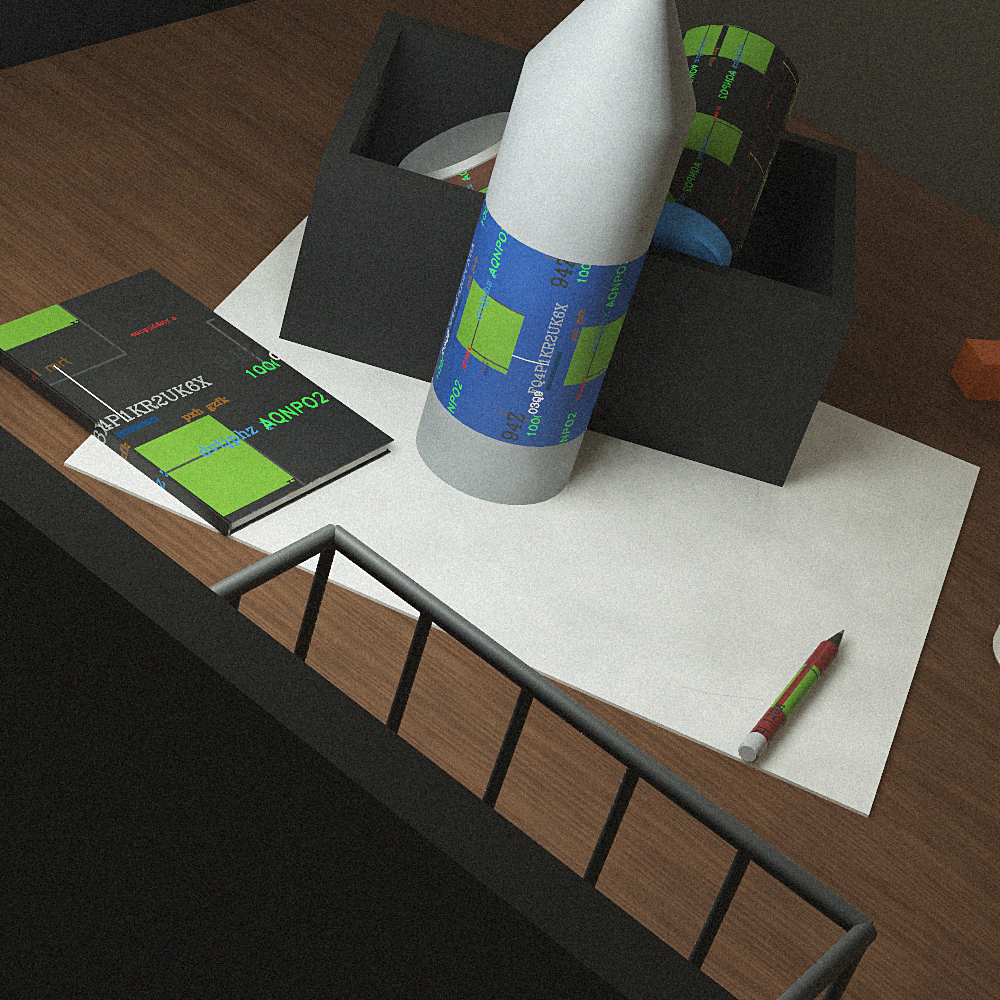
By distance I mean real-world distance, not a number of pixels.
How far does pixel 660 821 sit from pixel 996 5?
3.28 metres

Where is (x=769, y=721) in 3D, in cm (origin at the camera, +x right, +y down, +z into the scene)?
(13.3, 10.9, 112.3)

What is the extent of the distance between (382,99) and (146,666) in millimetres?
884

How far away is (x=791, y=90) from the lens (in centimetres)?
129.0

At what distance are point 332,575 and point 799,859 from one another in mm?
270

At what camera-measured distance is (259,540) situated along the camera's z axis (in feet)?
3.77

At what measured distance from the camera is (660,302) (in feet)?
4.10

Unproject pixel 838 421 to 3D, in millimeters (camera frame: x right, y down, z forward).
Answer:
(205, -47, 1380)

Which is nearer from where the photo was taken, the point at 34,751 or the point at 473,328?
the point at 34,751

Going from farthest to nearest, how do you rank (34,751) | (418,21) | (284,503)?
(418,21)
(284,503)
(34,751)

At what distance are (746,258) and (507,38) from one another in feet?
1.14

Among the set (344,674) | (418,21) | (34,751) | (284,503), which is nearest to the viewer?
(34,751)

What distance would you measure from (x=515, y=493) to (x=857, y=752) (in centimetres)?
23.0

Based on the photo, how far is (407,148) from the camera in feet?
4.68

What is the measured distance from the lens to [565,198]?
43.92 inches

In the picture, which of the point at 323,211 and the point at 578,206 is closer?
the point at 578,206

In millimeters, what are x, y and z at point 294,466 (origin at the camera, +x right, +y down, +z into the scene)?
(-107, -17, 1190)

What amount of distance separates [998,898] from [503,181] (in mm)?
423

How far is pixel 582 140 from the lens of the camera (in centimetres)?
109.7

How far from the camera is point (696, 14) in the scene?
3702 mm

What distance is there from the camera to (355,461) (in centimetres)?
121.5

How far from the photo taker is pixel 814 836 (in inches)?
42.69
